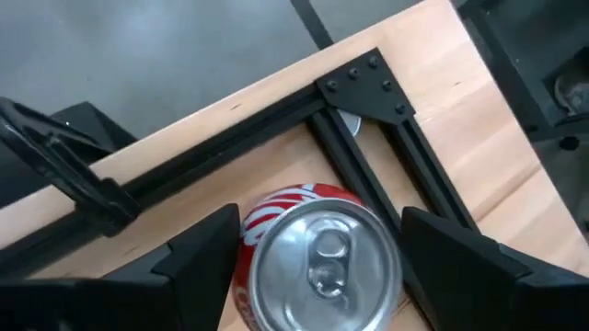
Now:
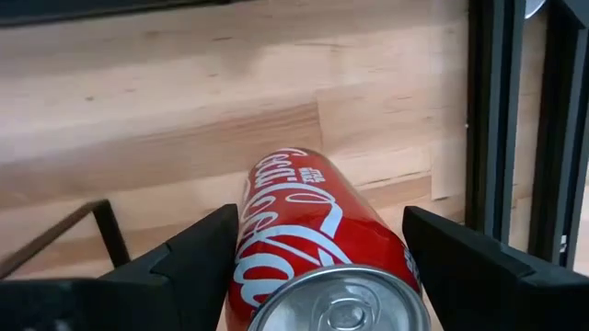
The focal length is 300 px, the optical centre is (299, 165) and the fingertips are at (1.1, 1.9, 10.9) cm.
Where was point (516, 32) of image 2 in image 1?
[351, 144]
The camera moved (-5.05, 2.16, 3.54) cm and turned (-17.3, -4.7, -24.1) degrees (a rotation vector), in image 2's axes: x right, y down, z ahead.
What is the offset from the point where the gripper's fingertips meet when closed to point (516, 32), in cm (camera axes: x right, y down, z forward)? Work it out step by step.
Same point in image 1: (351, 144)
Lens distortion: small
Without the rotation = (351, 144) rotated by (17.3, 4.7, 24.1) degrees = (404, 81)
Disparity in x = 404 - 516 = -112 px
Pixels from centre = 404 - 299 = 105 px
Depth = (focal length · move right - pixels from centre · move ahead) / disparity = (300 · (-5.05) - 105 · 3.54) / (-112) = (-1515 - 371.7) / (-112) = -1886.7 / (-112) = 16.8 cm
Right of the camera ≈ 12.3 cm
Down from the camera ≈ -7.6 cm
From the fingertips = (right, down, depth) - fingertips = (12.3, -7.6, 16.8) - (1.1, 1.9, 10.9) = (11.2, -9.5, 5.9) cm
Is that point where the fingertips would close? no
